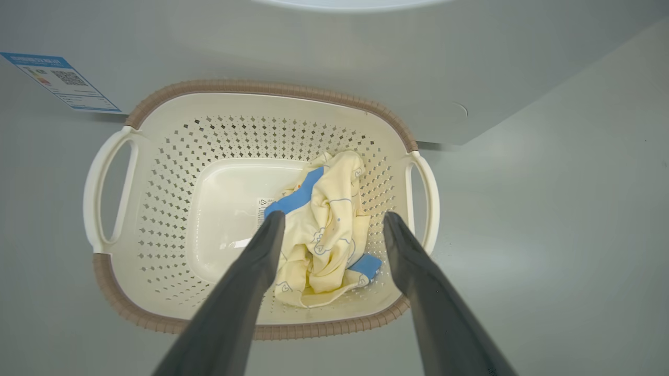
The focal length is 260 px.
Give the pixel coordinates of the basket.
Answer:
[262, 86]

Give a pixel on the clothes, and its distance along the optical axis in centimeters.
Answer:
(329,235), 30.4 centimeters

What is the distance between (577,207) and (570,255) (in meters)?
0.107

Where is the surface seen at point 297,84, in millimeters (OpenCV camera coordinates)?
(-40, -106, 284)

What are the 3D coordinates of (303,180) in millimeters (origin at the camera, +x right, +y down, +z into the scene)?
(-45, 1, 389)

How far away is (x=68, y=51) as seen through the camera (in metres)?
0.233

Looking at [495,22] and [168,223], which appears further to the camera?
[168,223]

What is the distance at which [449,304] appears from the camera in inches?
2.56

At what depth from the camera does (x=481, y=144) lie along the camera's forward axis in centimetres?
49.1

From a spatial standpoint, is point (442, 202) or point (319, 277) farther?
point (442, 202)

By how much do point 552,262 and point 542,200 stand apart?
115 mm

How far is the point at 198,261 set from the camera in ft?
1.165

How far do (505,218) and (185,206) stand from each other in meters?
0.525

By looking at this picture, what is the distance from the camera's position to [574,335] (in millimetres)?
428

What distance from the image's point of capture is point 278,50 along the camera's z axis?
236 millimetres

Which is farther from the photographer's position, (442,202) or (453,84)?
(442,202)

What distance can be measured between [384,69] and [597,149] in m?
0.638

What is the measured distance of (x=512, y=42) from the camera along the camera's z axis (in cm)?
22.2

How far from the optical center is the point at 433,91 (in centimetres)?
29.6
